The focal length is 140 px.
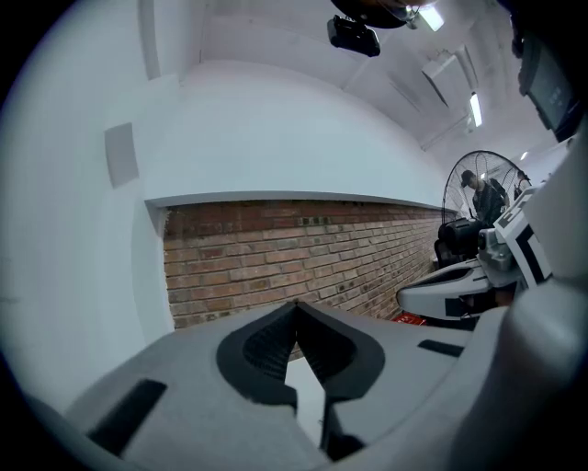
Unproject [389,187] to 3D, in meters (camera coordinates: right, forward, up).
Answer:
(0.779, 0.984, 0.384)

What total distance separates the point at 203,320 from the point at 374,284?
1.02 metres

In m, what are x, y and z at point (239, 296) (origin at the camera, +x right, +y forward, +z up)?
(-0.248, 0.569, -0.283)

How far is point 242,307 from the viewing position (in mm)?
560

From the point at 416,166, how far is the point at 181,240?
2778 mm

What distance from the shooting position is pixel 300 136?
2.432ft

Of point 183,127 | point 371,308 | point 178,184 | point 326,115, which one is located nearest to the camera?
point 178,184

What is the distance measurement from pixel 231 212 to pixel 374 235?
982mm

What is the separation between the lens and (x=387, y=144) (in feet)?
4.13

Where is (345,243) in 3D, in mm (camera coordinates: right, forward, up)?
(327, 851, -61)

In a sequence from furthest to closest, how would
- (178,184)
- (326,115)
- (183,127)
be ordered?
1. (326,115)
2. (183,127)
3. (178,184)

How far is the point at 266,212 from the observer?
0.72 meters

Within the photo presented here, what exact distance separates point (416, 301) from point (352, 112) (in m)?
1.82

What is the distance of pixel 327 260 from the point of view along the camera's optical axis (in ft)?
2.53

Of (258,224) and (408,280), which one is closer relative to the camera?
(258,224)

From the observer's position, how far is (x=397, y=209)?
121.0cm

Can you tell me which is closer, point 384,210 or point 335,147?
point 335,147

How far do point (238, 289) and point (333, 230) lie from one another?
0.63 m

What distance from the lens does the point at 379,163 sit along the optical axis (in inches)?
40.70

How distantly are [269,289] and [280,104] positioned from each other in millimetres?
1194

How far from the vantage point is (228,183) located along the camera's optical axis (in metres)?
0.53

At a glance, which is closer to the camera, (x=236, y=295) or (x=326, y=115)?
(x=236, y=295)

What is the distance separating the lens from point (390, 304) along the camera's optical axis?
0.87 meters
